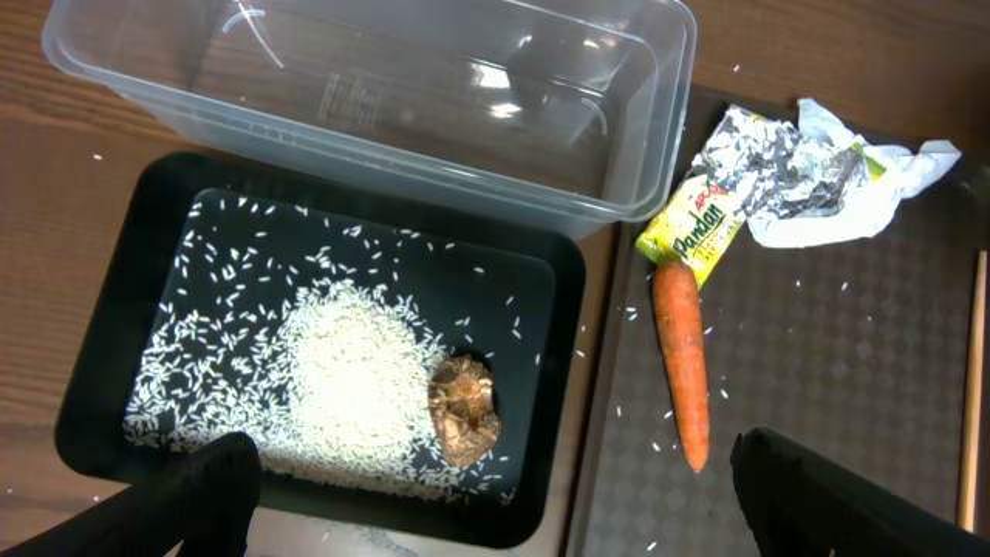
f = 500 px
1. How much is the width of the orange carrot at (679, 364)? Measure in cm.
I'd say 2.4 cm.
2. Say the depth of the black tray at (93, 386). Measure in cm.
That's 28.1 cm.
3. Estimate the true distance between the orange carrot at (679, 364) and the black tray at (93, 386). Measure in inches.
13.7 in or so.
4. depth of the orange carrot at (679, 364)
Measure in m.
Estimated at 0.320 m.
